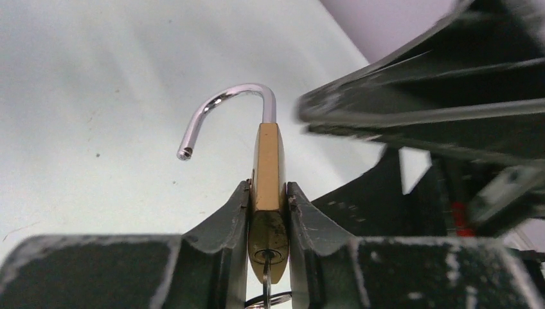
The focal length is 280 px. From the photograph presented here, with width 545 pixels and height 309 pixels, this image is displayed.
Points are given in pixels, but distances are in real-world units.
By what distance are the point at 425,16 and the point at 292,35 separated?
1.000 feet

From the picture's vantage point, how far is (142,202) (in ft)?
1.091

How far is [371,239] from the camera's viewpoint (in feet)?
0.115

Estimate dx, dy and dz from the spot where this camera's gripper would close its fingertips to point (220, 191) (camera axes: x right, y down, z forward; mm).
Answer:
(-72, 31, 230)

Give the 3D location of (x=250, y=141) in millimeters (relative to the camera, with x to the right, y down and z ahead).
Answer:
(-37, -21, 440)

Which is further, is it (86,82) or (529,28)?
(86,82)

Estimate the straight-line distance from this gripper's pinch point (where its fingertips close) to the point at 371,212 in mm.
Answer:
68

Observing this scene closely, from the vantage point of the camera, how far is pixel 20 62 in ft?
1.158

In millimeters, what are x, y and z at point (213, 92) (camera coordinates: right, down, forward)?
(-101, -103, 456)

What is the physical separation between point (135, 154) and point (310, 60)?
417 mm

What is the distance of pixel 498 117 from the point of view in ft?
0.277

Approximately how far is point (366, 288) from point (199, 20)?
0.585m

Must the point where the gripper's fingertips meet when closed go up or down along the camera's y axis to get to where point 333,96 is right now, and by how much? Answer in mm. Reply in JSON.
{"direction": "up", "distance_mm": 38}

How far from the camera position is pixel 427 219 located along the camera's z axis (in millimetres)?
157

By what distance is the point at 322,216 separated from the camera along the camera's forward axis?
94 mm

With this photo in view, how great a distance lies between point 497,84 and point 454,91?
0.045 ft

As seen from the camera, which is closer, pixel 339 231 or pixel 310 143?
pixel 339 231

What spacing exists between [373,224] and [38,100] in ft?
1.339

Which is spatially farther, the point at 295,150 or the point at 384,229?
the point at 295,150

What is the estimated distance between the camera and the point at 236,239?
2.99 inches

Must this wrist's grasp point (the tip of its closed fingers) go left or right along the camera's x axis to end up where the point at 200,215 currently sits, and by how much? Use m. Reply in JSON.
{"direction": "left", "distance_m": 0.093}

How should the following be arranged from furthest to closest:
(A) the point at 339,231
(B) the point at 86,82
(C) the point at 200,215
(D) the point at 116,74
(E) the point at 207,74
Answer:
(E) the point at 207,74 → (D) the point at 116,74 → (B) the point at 86,82 → (C) the point at 200,215 → (A) the point at 339,231

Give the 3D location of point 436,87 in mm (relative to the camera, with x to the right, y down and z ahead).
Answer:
(56, -23, 94)

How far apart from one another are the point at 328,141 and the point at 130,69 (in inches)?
13.61

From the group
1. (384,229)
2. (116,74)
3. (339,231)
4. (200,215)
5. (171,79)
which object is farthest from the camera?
(171,79)

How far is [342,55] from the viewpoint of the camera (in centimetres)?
67.2

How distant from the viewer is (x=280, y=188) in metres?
0.110
